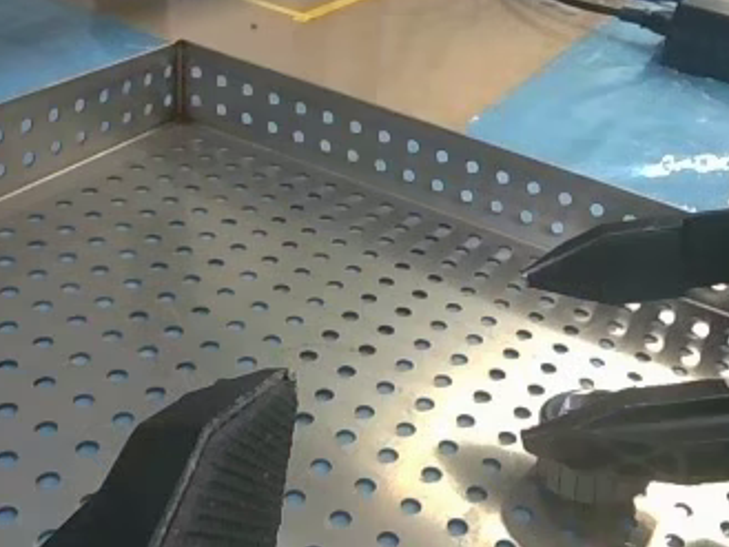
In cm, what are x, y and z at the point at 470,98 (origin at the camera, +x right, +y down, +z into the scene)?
(6.4, -10.3, 51.7)

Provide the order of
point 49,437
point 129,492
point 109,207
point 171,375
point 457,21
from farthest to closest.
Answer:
point 457,21, point 109,207, point 171,375, point 49,437, point 129,492

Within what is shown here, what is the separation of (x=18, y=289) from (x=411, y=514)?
0.523 ft

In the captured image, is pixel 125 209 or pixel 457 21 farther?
pixel 457 21

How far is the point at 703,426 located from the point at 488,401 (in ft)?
0.314

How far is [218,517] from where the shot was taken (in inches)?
3.07

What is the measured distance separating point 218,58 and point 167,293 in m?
0.149

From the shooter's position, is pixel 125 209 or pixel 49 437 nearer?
pixel 49 437

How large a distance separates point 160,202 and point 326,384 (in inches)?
5.13

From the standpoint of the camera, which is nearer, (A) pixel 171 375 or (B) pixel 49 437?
(B) pixel 49 437

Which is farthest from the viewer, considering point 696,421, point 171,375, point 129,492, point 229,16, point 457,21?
point 457,21

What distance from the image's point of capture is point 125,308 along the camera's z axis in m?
0.307

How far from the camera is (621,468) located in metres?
0.213

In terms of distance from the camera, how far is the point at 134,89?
0.410 metres

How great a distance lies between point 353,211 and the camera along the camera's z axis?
38.7 cm

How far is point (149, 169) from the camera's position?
1.298 ft

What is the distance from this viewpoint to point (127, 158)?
40.3 centimetres

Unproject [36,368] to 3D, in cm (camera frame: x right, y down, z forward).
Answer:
(-9.9, 3.0, 27.5)

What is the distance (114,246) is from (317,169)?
113 mm

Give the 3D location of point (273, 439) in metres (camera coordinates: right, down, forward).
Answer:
(-0.010, 0.018, 0.096)

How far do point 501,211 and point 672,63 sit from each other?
35.1 cm

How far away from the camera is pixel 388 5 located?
661 millimetres

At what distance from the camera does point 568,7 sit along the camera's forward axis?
74.4 cm
